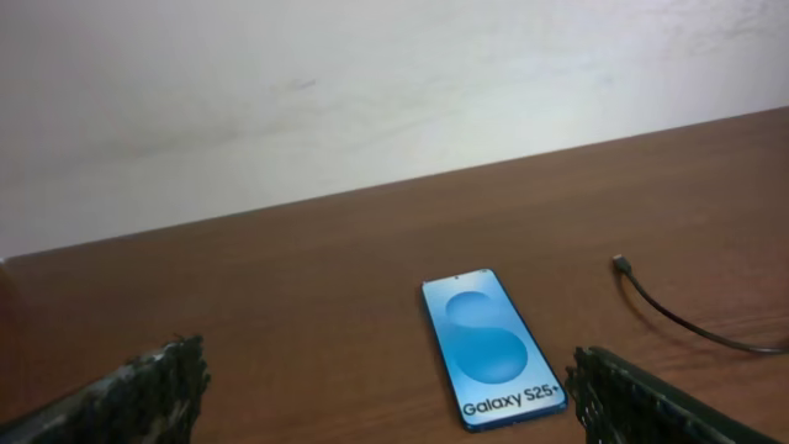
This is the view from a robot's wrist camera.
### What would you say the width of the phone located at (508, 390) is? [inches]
2.9

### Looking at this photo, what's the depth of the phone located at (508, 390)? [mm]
283

